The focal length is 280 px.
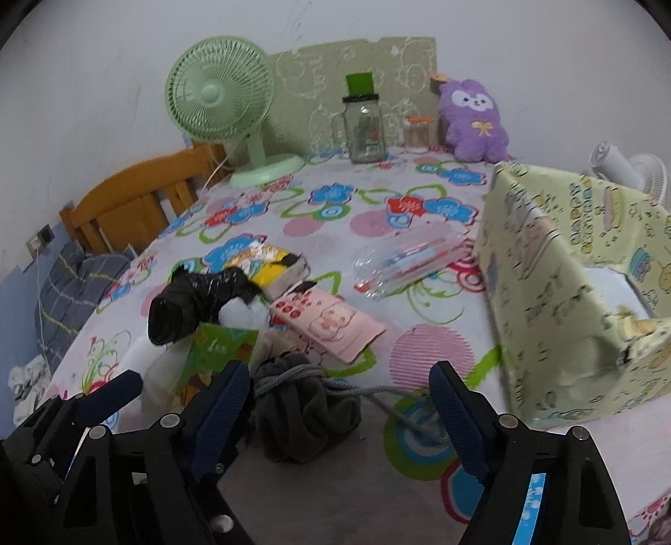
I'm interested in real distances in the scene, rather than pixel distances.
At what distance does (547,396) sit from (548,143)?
75.5 centimetres

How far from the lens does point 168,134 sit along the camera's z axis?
626 mm

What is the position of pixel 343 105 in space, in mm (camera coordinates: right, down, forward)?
(17, -396, 572)

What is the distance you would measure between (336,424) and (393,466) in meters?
0.041

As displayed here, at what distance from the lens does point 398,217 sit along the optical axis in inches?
12.64

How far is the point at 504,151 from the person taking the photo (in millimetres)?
444

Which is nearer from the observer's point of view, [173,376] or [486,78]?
[173,376]

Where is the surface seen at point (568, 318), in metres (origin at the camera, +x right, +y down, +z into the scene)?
(0.087, 0.016, 0.076)

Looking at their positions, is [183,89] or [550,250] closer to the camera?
[550,250]

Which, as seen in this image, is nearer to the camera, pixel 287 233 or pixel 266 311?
pixel 266 311

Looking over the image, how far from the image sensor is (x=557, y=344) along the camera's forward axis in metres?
0.082

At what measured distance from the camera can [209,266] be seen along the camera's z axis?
307 mm

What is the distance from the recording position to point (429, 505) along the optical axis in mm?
95

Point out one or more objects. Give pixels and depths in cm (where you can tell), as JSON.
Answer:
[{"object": "dark grey drawstring pouch", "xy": [305, 415], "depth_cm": 12.0}, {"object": "yellow box", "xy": [579, 307]}]

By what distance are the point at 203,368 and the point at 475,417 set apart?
0.486 ft

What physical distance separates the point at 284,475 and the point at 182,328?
0.119 m

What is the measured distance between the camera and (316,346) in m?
0.193

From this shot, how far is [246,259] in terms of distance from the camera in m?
0.258
